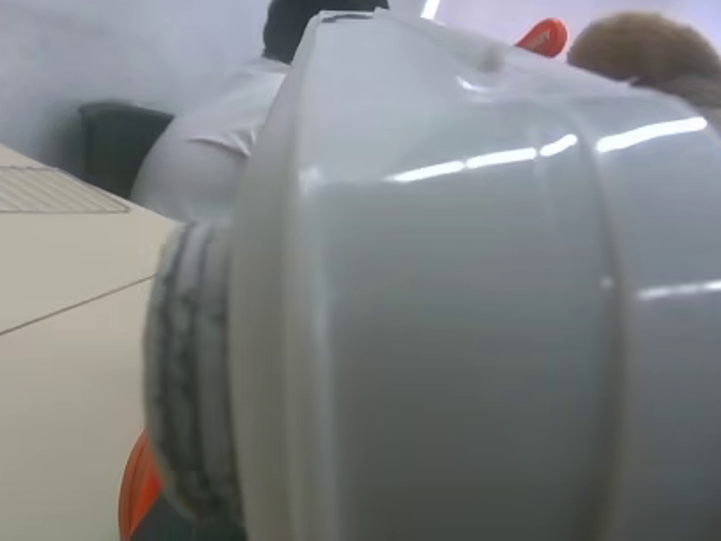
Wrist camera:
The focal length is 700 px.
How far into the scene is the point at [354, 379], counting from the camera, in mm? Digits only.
49
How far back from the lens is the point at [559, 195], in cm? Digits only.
5.7
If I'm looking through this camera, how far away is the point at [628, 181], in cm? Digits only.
5.8
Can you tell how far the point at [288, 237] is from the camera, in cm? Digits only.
5.2
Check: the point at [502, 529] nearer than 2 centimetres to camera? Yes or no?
No
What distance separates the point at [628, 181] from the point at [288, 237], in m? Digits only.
0.028
